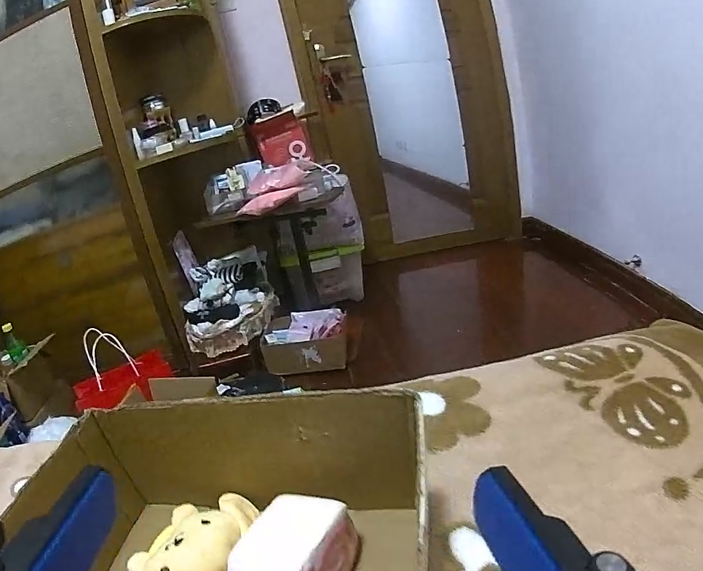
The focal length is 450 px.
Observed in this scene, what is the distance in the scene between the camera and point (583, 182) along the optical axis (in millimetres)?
1586

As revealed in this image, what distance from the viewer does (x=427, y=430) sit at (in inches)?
14.25

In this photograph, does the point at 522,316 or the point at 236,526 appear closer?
the point at 236,526

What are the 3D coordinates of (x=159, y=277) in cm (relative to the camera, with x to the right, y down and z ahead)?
(-57.2, -3.4, 126.5)

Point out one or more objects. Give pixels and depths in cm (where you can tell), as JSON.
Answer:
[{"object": "yellow plush dog", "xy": [189, 549], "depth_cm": 23.1}, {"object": "open cardboard box", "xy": [415, 465]}]

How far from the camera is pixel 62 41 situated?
0.969 meters

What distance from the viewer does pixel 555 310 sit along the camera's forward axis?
147.8cm

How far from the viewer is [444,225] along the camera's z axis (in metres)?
2.085

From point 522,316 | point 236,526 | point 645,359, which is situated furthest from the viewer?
point 522,316

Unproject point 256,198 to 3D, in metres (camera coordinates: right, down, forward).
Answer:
(-0.239, -0.226, 1.126)

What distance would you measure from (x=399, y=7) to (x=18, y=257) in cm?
180.6

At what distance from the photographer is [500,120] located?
6.192 ft

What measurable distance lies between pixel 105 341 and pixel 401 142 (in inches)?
56.99

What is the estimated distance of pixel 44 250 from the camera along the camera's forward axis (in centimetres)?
125.7

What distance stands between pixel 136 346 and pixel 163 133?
0.718 meters

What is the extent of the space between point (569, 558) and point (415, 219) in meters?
2.035

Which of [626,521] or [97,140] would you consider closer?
[626,521]

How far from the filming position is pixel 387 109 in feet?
6.071
